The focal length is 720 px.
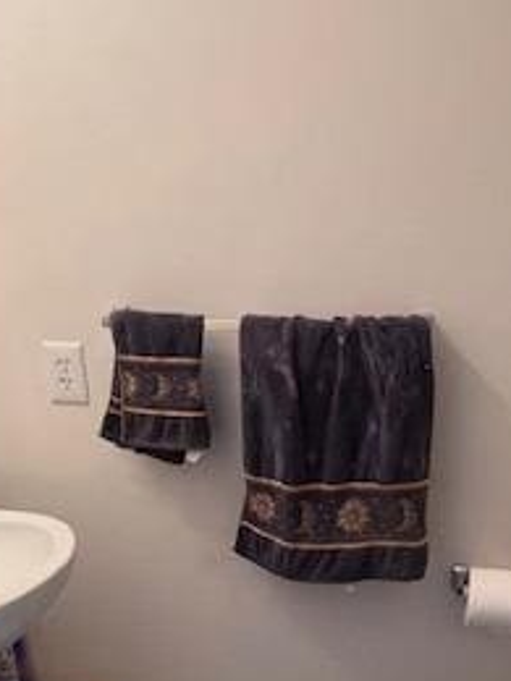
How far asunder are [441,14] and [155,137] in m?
0.54

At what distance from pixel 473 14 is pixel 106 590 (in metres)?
1.35

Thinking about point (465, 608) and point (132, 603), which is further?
point (132, 603)

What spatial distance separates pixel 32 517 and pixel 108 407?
0.27m

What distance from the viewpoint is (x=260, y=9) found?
139 cm

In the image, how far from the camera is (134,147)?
4.85 ft

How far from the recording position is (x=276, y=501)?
54.4 inches

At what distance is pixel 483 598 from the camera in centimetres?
130

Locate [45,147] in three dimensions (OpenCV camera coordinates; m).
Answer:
(-0.36, -0.32, 1.53)

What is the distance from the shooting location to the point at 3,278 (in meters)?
1.58

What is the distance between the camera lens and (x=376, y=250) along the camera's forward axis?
1.37 m

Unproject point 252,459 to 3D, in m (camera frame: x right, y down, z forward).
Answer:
(0.00, 0.24, 1.42)

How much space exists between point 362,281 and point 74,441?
0.70 meters

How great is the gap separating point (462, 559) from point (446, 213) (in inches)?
26.5

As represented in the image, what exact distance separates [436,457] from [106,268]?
73 cm

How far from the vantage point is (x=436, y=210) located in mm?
1334

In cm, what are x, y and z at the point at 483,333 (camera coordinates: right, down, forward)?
(43, -1, 133)

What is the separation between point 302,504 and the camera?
4.47ft

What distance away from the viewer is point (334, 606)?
1.49m

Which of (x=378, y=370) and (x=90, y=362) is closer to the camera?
(x=378, y=370)
